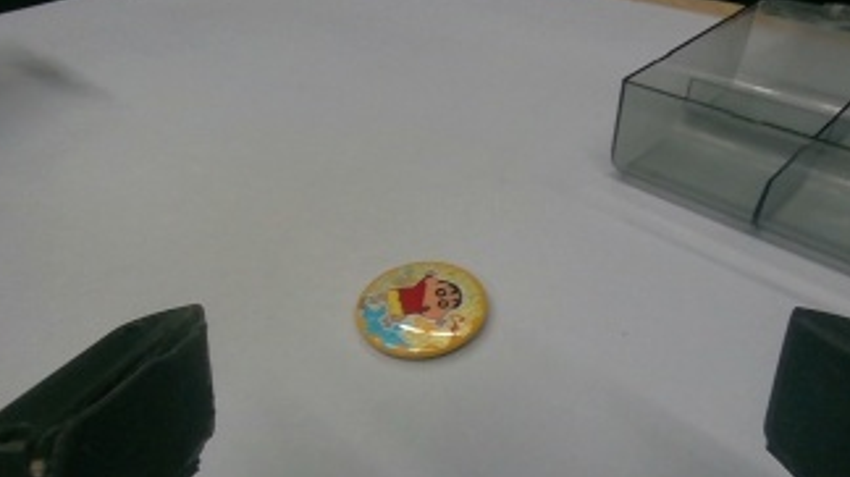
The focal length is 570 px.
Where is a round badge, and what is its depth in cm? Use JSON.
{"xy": [423, 302], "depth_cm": 19.1}
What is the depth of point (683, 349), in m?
0.177
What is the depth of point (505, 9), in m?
0.415
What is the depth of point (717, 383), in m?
0.167
